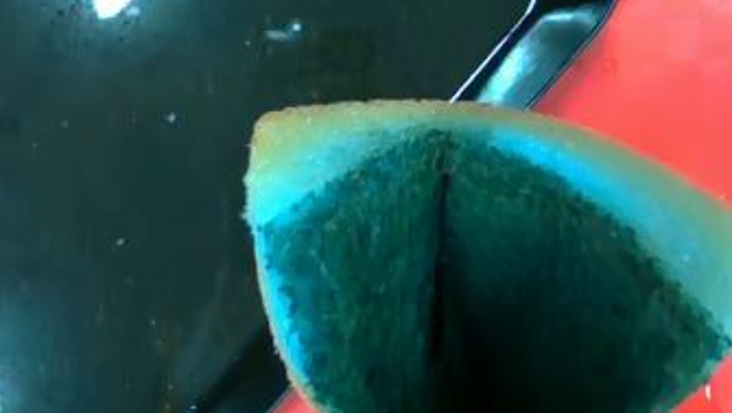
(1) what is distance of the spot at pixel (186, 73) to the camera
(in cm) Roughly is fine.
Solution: 19 centimeters
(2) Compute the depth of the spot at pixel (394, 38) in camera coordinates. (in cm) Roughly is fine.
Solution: 19 centimeters
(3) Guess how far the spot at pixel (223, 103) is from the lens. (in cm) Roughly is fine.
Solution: 19 centimeters
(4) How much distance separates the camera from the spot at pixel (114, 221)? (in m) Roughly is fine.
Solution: 0.20 meters
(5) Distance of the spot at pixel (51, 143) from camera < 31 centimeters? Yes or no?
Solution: yes
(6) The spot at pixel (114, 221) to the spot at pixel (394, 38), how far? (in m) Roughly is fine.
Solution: 0.09 meters
